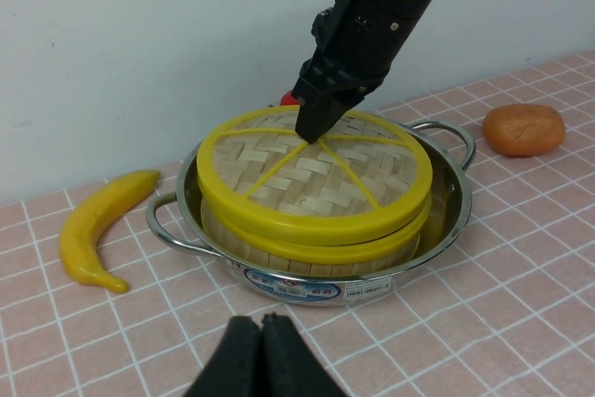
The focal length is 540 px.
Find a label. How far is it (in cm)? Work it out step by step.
Location: (307, 292)
Edges: (249, 280), (335, 297)
Span in the image = sqrt((335 - 249)**2 + (297 - 280)**2) = 88 px
Real span ~ 7.3 cm
Depth = focal length * real span / span in the image = 540 * 7.3 / 88 = 44.8 cm
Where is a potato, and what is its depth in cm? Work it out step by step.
Location: (523, 126)
Edges: (522, 103), (525, 156)
Span in the image = sqrt((525 - 522)**2 + (156 - 103)**2) = 53 px
Real span ~ 6.2 cm
Depth = focal length * real span / span in the image = 540 * 6.2 / 53 = 63.2 cm
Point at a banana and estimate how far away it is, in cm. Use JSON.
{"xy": [124, 192], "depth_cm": 57.9}
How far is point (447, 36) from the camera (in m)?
0.744
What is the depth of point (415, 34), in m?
0.719
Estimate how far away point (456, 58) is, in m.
0.776
